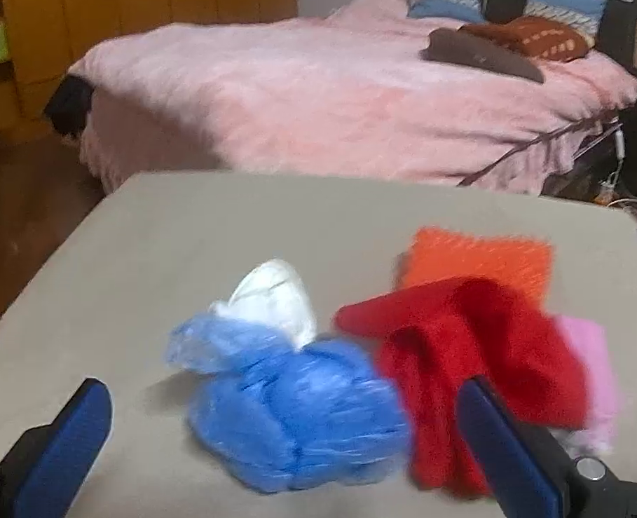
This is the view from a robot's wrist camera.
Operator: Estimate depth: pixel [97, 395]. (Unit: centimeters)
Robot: From the viewpoint of this photo, pixel [97, 395] is 9.4 centimeters away.
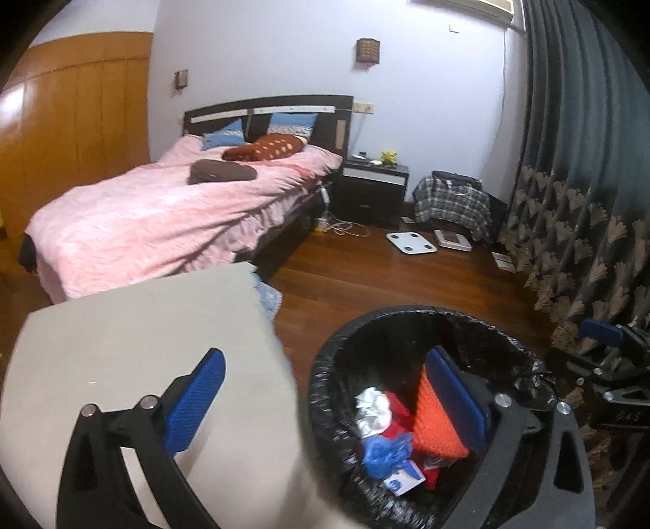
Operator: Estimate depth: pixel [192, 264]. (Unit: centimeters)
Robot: From the viewpoint of this photo, pixel [192, 264] is 69.3 centimeters away.
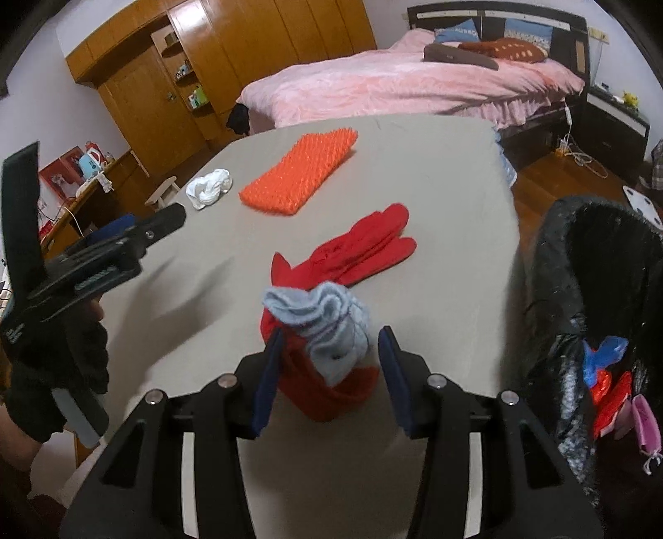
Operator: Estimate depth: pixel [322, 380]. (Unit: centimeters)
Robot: From the viewpoint of this photo, pixel [322, 380] is 11.6 centimeters away.
